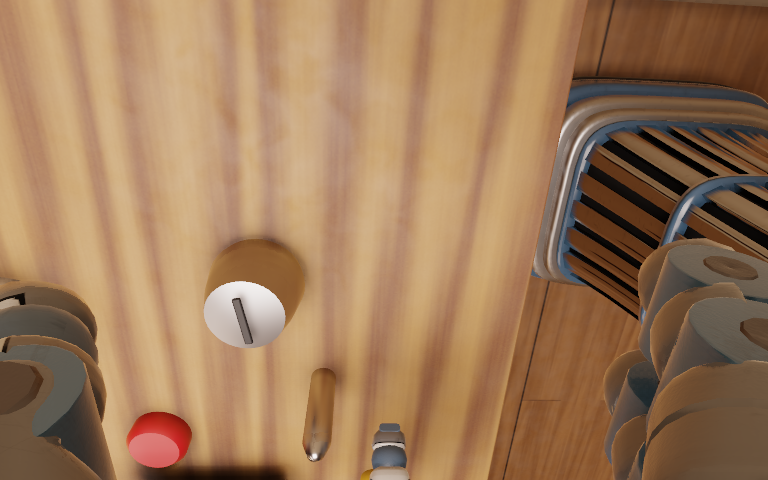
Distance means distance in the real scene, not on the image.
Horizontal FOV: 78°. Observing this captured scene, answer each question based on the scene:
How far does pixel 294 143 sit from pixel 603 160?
74.5cm

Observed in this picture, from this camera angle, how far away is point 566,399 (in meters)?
1.53

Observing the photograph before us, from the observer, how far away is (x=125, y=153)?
332mm

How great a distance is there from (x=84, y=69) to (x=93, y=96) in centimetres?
1.7

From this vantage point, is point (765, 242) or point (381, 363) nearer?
point (381, 363)

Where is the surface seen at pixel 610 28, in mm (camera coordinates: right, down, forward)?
(502, -469, 1055)

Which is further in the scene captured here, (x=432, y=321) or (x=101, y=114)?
(x=432, y=321)

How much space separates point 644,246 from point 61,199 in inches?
32.03

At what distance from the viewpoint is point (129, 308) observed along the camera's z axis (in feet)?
1.27

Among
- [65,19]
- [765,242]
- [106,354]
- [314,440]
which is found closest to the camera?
[65,19]

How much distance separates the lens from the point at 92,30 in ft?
0.98

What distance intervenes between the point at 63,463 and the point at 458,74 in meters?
0.31

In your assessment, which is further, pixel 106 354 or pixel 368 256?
pixel 106 354

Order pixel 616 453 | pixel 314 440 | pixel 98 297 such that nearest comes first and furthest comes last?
pixel 616 453 → pixel 314 440 → pixel 98 297

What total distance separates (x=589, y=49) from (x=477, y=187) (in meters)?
0.91

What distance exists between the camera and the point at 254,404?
17.17 inches

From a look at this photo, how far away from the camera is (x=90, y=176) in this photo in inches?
13.30

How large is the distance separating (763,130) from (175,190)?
1.08m

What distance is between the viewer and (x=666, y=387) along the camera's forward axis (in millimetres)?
69

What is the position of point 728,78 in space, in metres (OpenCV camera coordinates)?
(0.806, -0.378, 1.113)

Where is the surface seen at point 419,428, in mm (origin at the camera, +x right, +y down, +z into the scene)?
(34, 181, 458)

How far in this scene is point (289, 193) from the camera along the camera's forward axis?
0.35 metres

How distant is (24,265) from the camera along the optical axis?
1.200 feet
